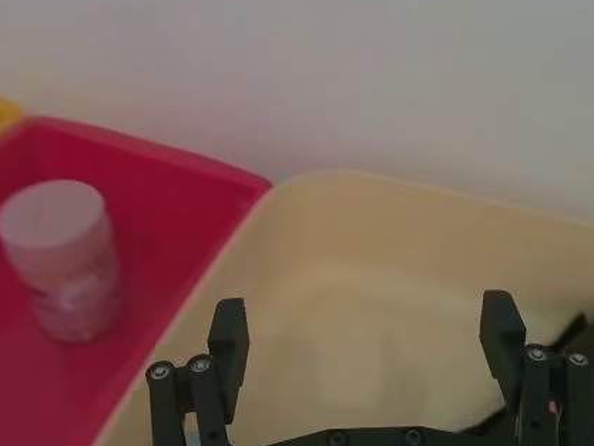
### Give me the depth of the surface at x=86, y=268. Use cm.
29.7 centimetres or so.

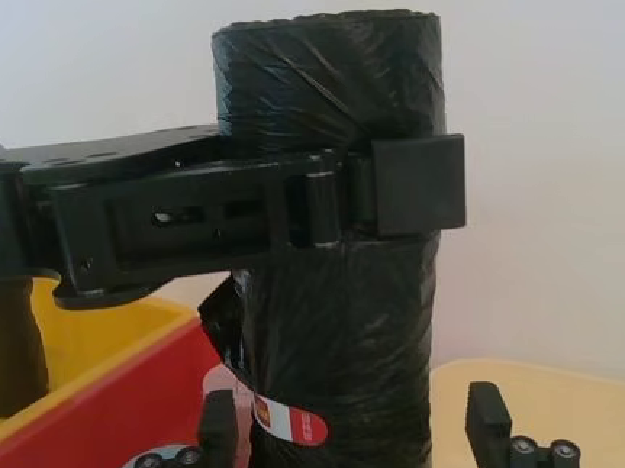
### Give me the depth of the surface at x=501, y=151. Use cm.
38.7 centimetres or so.

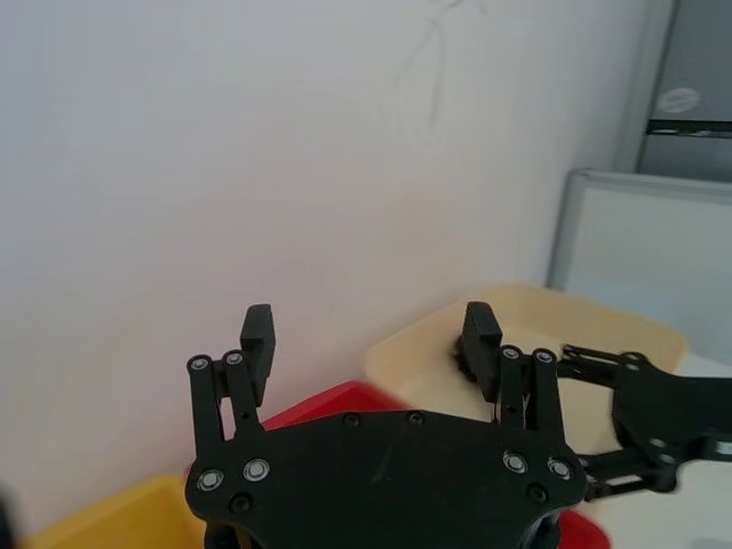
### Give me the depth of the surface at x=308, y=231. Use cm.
46.8 centimetres or so.

